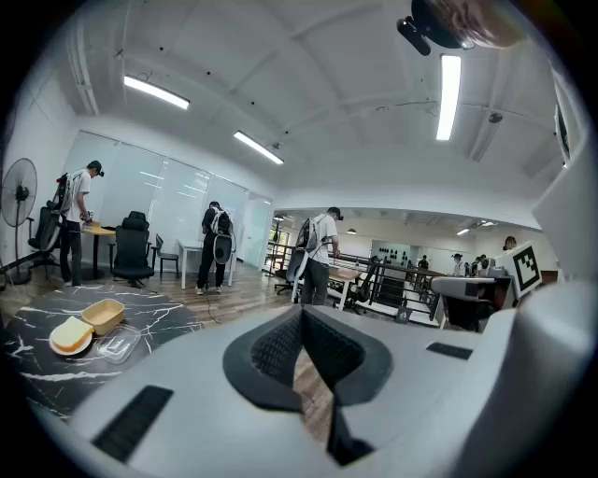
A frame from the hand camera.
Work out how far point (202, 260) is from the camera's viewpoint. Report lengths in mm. About 1969 millimeters.
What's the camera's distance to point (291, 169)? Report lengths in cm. Close to 425.5 centimeters.
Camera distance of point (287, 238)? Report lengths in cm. Around 534.3 centimeters.
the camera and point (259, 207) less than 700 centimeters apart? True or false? True.
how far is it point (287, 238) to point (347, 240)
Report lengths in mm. About 2199 millimeters apart.
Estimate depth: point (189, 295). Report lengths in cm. Around 178.7 centimeters.
